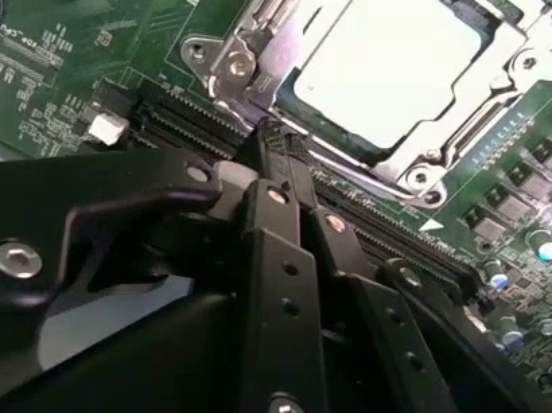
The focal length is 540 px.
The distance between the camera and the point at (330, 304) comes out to 10.6 cm.
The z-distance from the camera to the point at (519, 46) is 15.3 cm.
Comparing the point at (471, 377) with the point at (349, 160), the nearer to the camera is the point at (471, 377).
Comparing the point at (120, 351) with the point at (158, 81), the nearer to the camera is the point at (120, 351).
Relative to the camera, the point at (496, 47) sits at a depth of 15.3 cm.
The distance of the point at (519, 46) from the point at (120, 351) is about 13.8 cm.
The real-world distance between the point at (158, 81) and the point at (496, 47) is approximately 9.9 cm.
